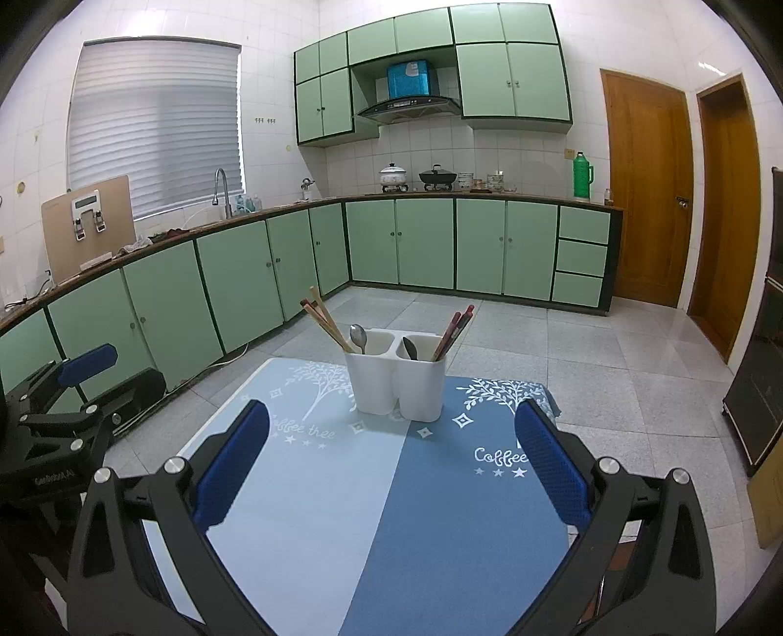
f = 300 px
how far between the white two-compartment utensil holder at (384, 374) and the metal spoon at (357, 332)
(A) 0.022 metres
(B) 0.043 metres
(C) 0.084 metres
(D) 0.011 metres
C
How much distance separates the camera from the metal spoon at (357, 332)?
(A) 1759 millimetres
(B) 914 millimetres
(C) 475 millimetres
C
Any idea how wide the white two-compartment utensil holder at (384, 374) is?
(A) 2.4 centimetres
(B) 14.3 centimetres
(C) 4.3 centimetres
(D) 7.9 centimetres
B
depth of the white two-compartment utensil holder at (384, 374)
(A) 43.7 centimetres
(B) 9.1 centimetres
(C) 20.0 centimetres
A
